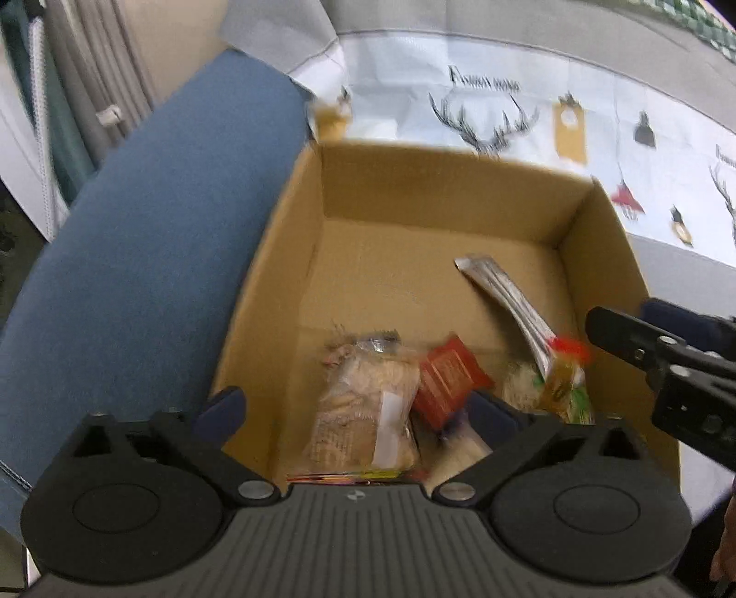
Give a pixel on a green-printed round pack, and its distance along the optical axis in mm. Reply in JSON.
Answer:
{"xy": [522, 391], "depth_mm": 236}

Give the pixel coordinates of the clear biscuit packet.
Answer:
(368, 414)

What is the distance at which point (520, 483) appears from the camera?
58 millimetres

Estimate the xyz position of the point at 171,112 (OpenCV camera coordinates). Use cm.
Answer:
(-19.5, -20.3, 27.6)

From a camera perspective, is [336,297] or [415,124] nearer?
[336,297]

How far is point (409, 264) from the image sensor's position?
0.329 meters

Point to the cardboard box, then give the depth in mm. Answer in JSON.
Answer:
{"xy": [442, 193], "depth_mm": 312}

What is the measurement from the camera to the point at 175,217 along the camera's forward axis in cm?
21.3

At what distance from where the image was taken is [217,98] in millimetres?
298

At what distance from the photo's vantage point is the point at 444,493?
0.058 m

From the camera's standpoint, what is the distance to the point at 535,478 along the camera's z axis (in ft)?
0.192

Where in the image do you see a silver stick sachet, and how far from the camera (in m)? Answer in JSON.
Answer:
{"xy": [506, 295], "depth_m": 0.282}

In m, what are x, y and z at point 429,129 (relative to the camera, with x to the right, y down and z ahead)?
(0.111, -0.280, 0.478)

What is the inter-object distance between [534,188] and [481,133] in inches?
9.95

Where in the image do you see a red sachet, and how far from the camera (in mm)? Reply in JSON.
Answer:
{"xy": [449, 384], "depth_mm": 244}

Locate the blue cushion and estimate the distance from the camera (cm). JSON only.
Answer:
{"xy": [138, 239], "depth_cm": 19.3}

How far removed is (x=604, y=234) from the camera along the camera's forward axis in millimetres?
245

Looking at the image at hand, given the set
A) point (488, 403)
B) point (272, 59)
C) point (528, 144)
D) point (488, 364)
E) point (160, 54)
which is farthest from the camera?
point (160, 54)

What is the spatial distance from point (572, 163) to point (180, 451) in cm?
59.8

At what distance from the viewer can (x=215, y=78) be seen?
0.325 m

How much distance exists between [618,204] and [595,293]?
0.287 metres

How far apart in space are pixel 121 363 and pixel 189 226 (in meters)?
0.107

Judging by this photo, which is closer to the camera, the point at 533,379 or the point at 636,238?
the point at 533,379
